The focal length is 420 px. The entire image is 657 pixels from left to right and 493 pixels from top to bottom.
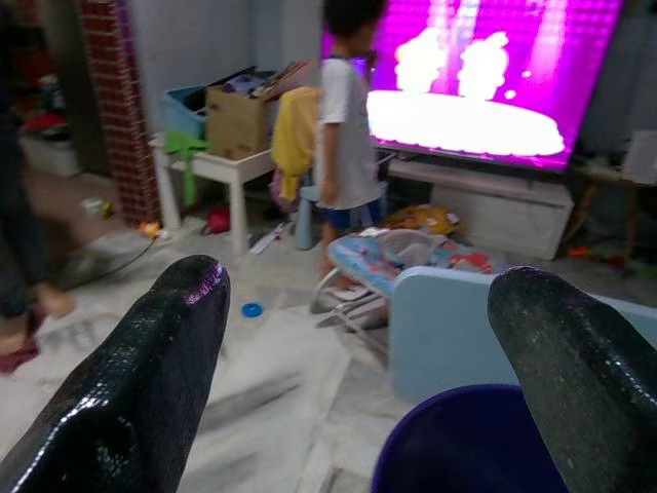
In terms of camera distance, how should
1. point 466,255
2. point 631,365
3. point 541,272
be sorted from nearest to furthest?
1. point 631,365
2. point 541,272
3. point 466,255

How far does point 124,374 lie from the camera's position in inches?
2.30

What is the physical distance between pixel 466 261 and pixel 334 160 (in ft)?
1.65

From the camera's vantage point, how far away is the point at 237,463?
876 millimetres

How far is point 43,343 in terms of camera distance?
109.5 centimetres

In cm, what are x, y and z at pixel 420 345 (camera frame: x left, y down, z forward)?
(-10.4, 11.7, 48.7)

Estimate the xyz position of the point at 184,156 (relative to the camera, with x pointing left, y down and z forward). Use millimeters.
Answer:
(512, -308, 1436)

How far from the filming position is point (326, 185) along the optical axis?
109.3 centimetres

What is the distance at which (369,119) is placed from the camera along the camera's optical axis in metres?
1.17

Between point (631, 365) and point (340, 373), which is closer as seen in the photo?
point (631, 365)

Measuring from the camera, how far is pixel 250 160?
142.2 centimetres

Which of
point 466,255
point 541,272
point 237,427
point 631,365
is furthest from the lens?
point 466,255

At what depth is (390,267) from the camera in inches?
44.05

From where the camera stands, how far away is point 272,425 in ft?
3.10

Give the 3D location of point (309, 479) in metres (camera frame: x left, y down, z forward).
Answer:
(0.047, 0.486, 0.860)

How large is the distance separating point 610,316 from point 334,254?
918 millimetres

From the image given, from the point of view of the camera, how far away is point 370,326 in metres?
1.23

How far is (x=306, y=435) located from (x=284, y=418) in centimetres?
6.6

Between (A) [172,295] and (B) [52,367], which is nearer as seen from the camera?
(A) [172,295]

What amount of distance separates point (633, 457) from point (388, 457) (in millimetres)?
291

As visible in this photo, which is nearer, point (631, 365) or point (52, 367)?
point (631, 365)

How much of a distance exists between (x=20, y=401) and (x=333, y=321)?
784 mm

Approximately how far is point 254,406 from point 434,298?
0.67 meters
